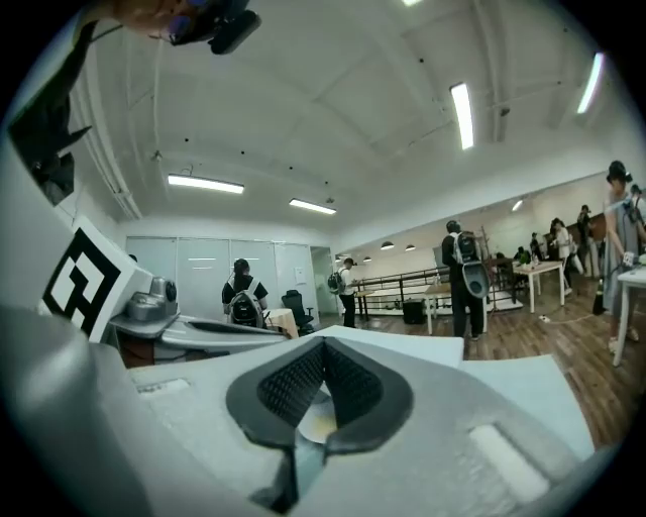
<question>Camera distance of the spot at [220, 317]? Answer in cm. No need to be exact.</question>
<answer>About 258 centimeters.</answer>
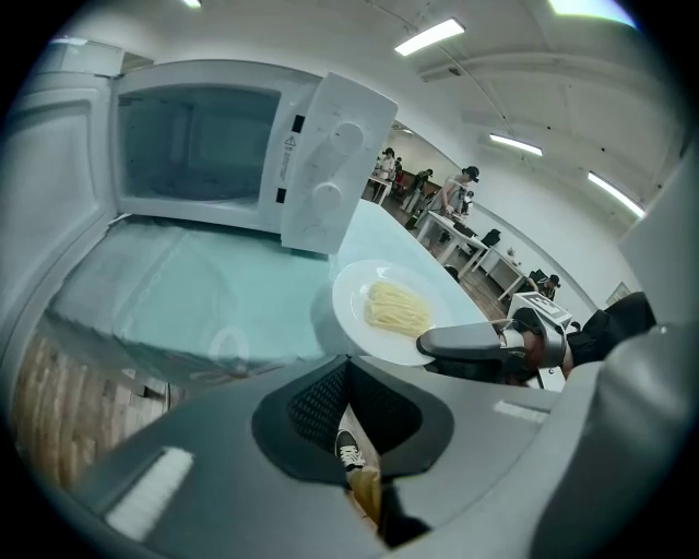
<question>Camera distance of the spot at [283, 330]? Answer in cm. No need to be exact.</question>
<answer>About 16 centimeters.</answer>
